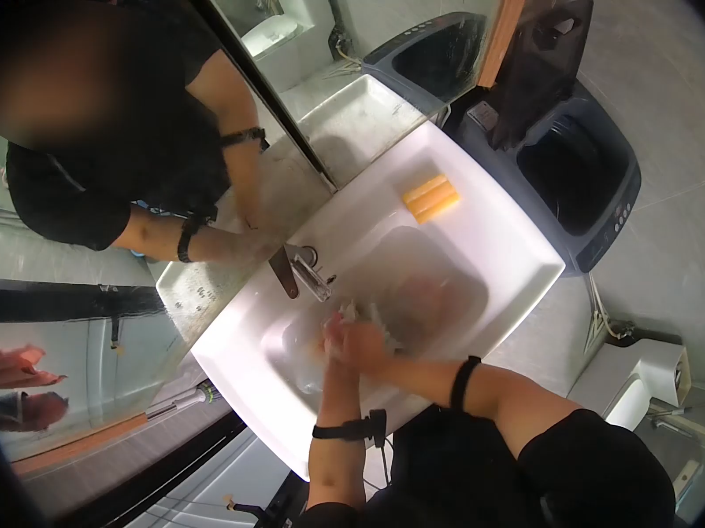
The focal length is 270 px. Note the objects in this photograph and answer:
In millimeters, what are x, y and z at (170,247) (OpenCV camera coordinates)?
(-352, -31, 436)

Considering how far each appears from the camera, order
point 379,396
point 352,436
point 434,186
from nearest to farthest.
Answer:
point 352,436 → point 434,186 → point 379,396

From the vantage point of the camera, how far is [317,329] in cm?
63.0

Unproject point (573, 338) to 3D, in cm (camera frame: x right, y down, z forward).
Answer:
(125.6, 43.3, 112.3)

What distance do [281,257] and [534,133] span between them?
603 millimetres

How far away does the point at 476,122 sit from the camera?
480 mm

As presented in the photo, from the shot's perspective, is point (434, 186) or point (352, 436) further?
point (434, 186)

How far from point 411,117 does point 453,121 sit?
95 mm

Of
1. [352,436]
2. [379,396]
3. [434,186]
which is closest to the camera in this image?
[352,436]

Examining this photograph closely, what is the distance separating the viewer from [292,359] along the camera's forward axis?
2.030ft

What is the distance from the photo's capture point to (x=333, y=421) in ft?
1.30

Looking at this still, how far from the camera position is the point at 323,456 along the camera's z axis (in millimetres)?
345

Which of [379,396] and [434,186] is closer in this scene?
[434,186]

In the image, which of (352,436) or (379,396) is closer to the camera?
(352,436)

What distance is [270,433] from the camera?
55.9cm

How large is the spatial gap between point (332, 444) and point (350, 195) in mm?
480

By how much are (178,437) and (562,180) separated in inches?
75.69

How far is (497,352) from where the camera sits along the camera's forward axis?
1.20m

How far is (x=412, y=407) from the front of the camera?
0.48 m

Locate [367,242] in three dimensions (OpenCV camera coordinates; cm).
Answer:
(3.4, -4.7, 59.2)

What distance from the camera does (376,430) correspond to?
398 mm

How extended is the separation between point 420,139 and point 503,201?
22.6cm

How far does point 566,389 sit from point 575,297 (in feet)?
1.77
